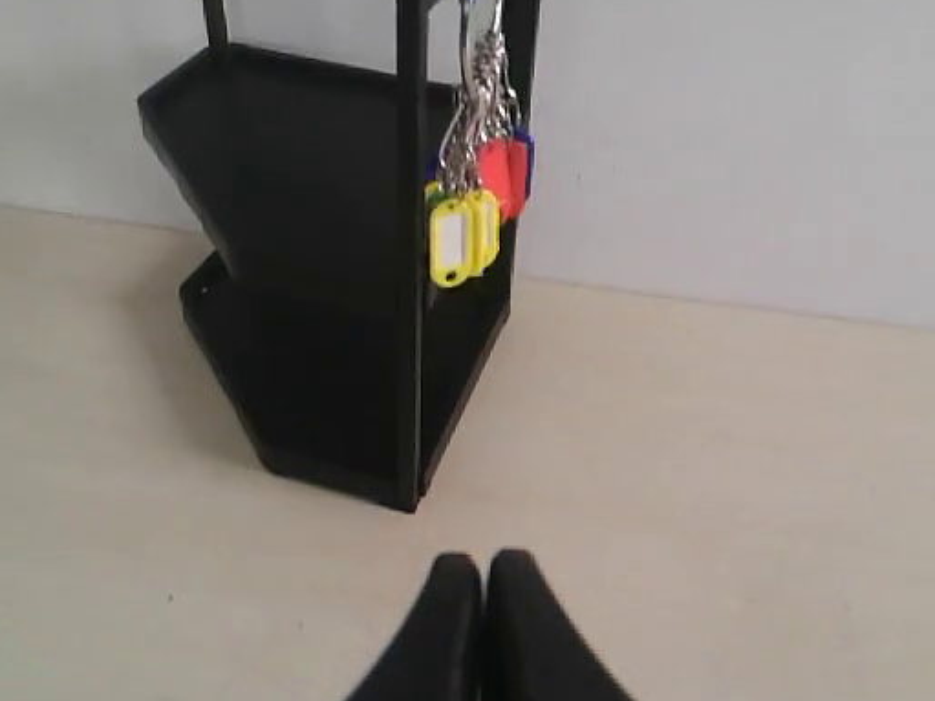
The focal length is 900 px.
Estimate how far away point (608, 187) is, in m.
0.686
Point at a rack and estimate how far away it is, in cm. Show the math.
Location: (346, 363)
Edge pixels: (303, 57), (402, 509)
Apparent span = √((402 - 303)² + (509 - 57)²) = 463 px
Actual span ≈ 31.9 cm
Distance from the camera = focal length · actual span / apparent span = 900 · 31.9 / 463 = 62.0 cm
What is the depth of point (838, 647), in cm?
51.2
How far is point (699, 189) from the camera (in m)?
0.675
